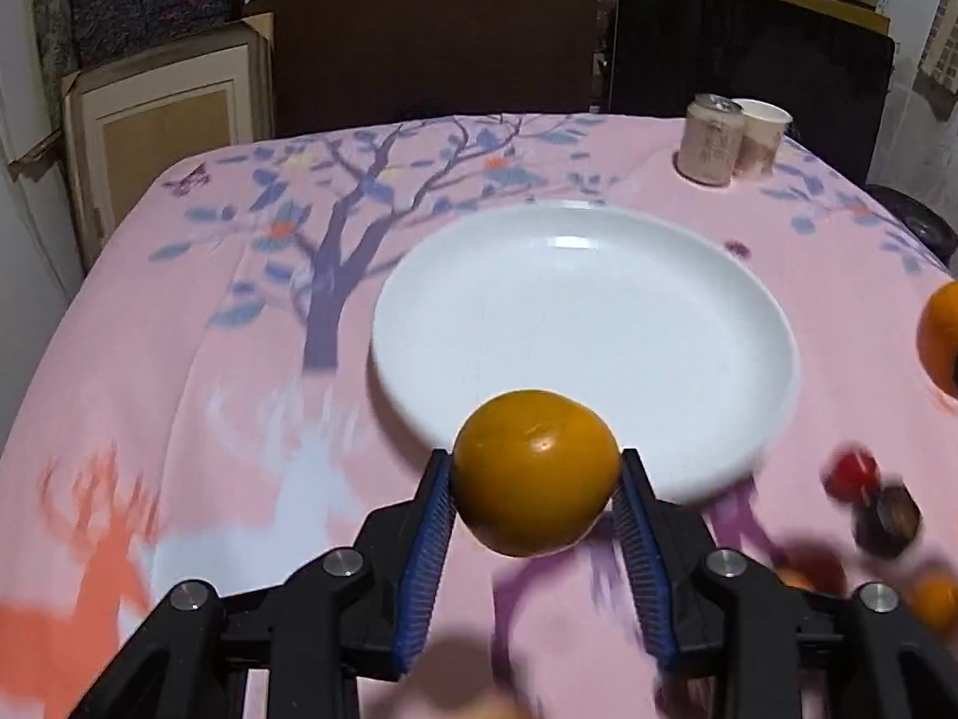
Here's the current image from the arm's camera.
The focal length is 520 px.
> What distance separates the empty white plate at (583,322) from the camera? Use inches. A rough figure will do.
14 inches
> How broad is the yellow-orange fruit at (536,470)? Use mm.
35 millimetres
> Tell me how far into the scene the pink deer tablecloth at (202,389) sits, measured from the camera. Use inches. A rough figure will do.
11 inches
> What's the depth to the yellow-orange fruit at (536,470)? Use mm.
99 millimetres
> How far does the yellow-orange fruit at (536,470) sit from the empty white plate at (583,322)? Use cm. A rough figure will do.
25 centimetres
